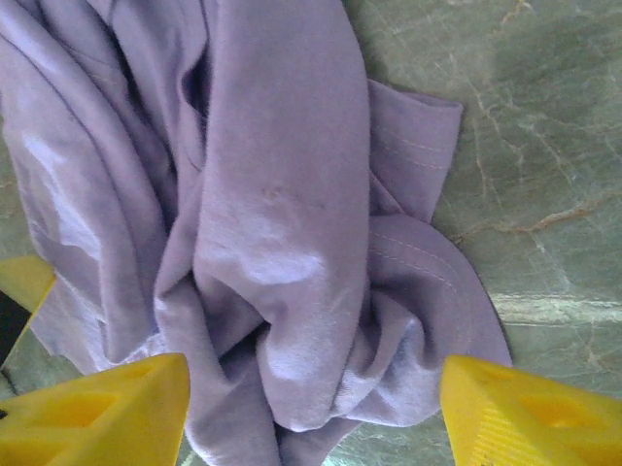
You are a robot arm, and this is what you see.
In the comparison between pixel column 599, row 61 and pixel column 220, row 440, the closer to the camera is pixel column 599, row 61.
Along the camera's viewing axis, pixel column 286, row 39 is 11.3 cm out.
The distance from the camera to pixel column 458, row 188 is 13.4 cm.
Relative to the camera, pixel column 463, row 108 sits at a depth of 12.4 cm.
